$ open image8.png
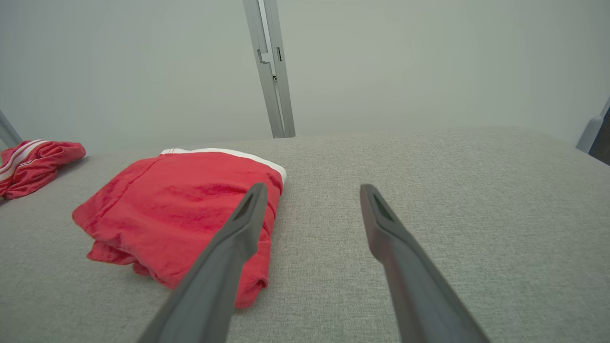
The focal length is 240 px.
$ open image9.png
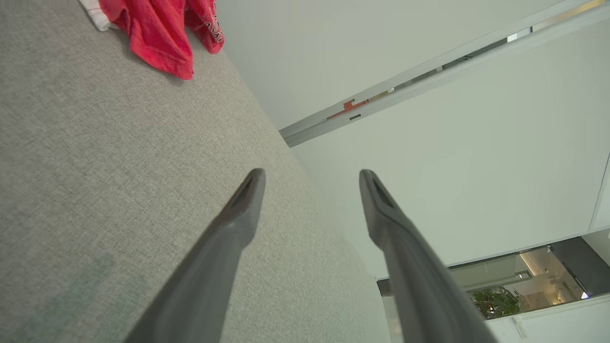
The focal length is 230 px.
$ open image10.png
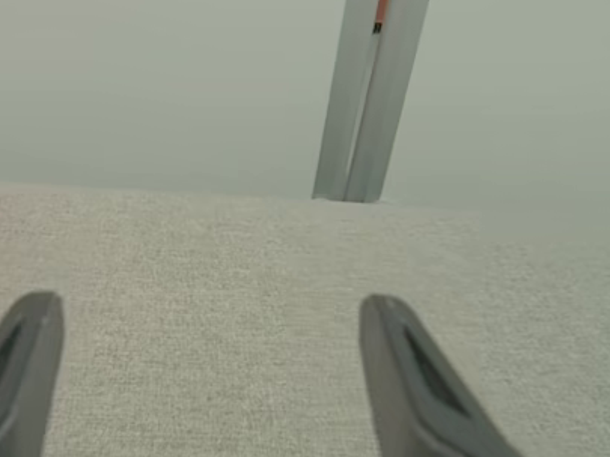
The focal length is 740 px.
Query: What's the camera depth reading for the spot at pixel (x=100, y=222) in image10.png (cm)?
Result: 40.7 centimetres
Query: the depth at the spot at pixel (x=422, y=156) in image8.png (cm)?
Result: 33.8 centimetres
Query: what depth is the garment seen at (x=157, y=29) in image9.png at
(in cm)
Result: 19.6 centimetres
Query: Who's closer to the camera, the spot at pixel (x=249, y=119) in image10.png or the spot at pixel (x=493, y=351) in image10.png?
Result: The spot at pixel (x=493, y=351) in image10.png
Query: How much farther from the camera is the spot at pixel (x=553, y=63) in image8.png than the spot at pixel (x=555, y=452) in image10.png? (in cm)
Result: 31.3 centimetres
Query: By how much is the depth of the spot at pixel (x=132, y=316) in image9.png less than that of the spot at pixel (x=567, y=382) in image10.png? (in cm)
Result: 19.0 centimetres
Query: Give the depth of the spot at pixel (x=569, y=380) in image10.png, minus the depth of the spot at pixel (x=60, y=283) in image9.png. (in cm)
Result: 21.6 centimetres
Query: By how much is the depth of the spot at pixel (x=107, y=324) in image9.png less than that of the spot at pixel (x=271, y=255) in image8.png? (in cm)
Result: 9.2 centimetres
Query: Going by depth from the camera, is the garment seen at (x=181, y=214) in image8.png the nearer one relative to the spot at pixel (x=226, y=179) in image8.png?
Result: Yes
